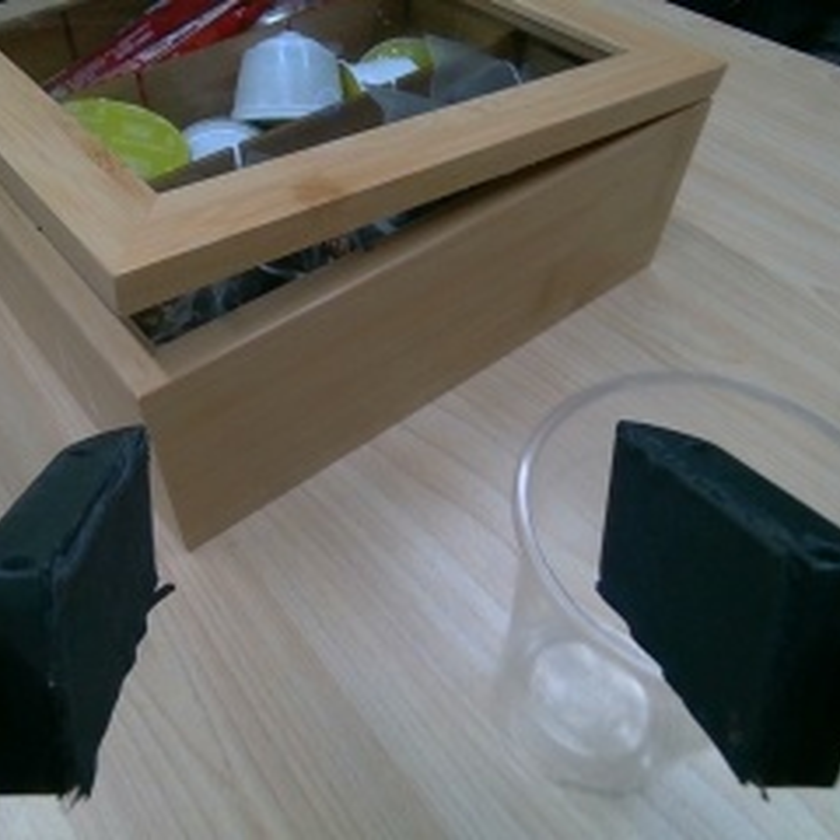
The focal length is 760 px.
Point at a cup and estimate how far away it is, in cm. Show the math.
Location: (292, 68)
Edges: (239, 77), (337, 77)
Apparent size = 337 - 239 = 98 px
Real size ~ 3.8 cm
Depth = focal length * real size / apparent size = 760 * 3.8 / 98 = 29.5 cm
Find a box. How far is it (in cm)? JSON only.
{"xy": [540, 169], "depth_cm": 23.9}
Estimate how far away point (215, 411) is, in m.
0.20
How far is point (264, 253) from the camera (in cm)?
18.0
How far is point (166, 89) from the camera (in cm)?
29.8
